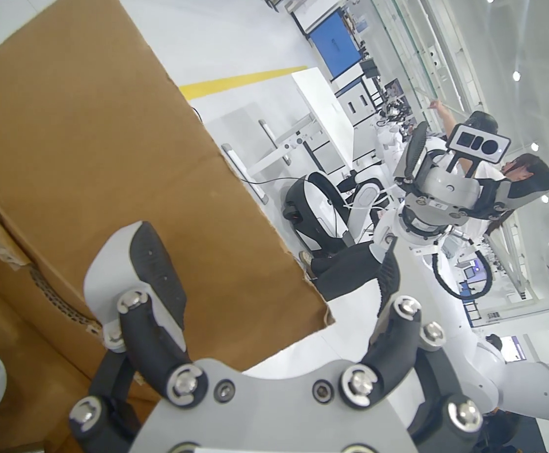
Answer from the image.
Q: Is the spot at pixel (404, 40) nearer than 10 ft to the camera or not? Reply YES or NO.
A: NO
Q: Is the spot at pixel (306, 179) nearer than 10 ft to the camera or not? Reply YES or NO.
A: YES
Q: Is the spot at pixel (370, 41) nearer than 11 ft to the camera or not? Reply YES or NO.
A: NO
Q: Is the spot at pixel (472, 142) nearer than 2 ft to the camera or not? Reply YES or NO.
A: YES
